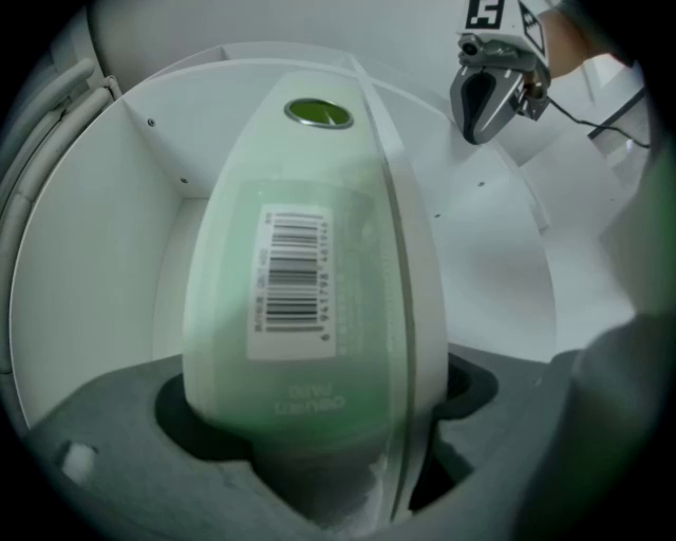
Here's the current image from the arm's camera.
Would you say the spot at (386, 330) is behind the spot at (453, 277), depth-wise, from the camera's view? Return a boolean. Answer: False
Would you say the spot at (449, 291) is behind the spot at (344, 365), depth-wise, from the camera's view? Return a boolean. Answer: True
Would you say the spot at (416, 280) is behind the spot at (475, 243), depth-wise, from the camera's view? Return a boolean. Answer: False
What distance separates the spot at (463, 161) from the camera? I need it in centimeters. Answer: 18.9 centimeters.
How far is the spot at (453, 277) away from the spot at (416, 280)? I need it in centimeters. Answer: 35.5 centimeters.
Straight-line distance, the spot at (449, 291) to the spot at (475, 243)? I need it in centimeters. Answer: 12.5 centimeters.
